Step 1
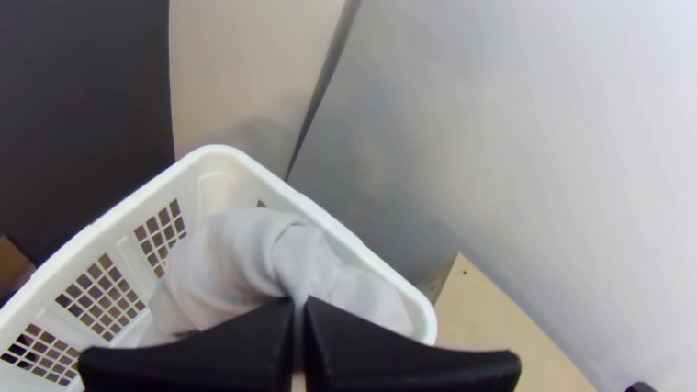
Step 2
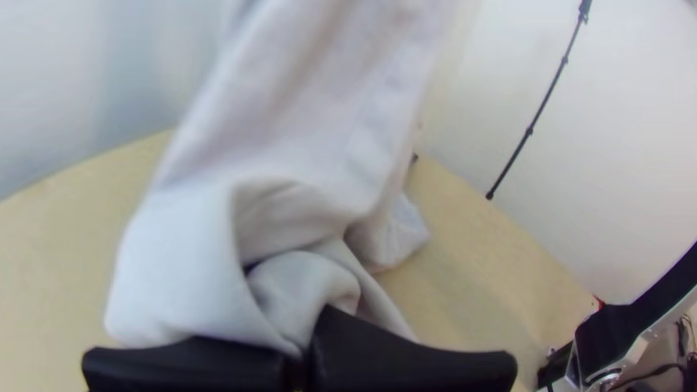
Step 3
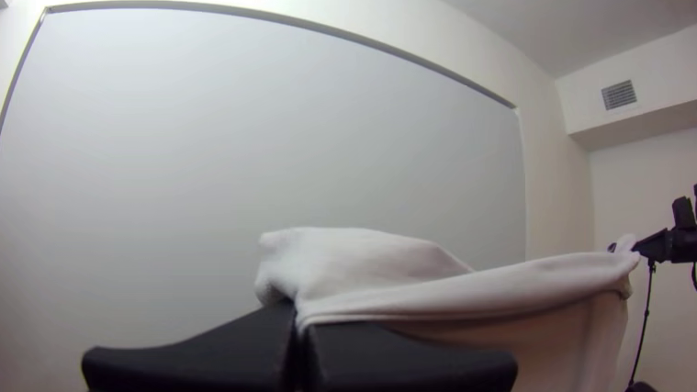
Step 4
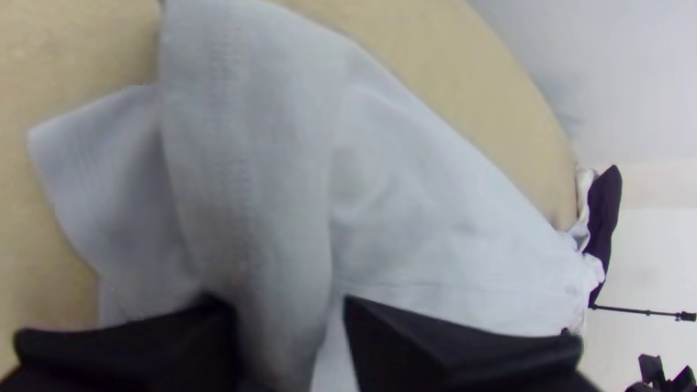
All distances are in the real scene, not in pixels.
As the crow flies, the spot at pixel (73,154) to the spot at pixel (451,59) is 24.7 cm.
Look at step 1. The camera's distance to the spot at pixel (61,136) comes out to 58.8 cm.
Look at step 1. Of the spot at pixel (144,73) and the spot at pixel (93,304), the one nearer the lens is the spot at pixel (93,304).
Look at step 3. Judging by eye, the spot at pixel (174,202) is 66.5 cm from the camera.
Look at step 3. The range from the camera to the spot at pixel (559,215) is 132.2 cm.
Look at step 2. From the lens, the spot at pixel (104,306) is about 22.6 cm away.
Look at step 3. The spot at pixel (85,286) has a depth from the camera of 53.3 cm.
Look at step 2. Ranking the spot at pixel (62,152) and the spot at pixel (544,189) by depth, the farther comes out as the spot at pixel (544,189).
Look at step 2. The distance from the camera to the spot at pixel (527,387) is 28.9 cm.
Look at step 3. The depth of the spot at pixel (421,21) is 111.2 cm.
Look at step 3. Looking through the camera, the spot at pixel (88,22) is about 61.8 cm away.
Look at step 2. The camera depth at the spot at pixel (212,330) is 5.7 cm.
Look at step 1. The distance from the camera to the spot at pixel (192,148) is 106.1 cm.
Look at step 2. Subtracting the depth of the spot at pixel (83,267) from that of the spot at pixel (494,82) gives 133.2 cm.
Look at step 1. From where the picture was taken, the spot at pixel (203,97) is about 86.4 cm away.
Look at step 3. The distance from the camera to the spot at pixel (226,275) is 68.8 cm.
